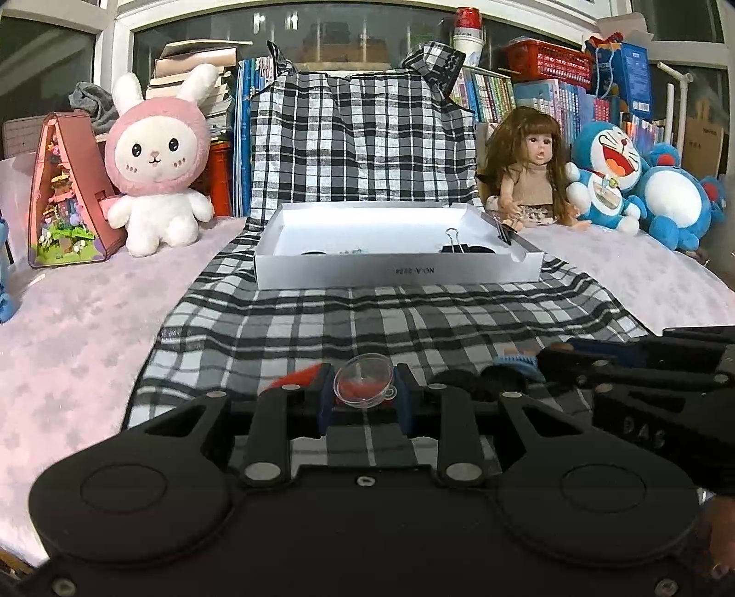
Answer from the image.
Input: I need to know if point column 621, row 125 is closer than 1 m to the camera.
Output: Yes.
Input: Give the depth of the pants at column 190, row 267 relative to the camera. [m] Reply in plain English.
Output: I can't spot any pants.
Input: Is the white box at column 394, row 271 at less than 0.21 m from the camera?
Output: No.
